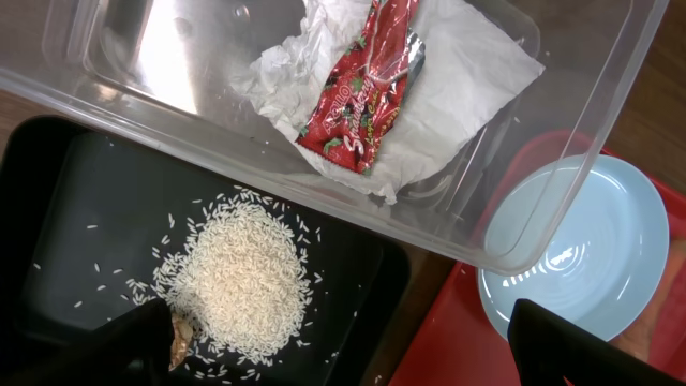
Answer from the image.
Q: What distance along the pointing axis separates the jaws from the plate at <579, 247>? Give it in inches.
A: 7.7
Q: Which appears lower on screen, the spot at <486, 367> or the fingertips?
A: the spot at <486, 367>
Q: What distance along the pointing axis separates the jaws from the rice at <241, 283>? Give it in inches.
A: 5.8
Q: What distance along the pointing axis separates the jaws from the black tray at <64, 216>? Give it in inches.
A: 5.8
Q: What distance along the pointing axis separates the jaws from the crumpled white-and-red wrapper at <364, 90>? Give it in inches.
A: 6.8
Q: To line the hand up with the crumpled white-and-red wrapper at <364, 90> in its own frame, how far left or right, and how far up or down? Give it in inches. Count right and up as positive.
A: [0.6, 1.2]
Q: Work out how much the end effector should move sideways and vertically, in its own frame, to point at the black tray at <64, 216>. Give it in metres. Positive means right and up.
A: [-0.203, -0.052]
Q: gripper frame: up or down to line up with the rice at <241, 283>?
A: down
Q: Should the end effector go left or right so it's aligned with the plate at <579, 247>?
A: right
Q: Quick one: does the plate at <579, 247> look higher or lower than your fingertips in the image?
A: higher
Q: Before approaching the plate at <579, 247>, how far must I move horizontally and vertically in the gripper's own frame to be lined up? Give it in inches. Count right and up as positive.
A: [8.6, -4.4]
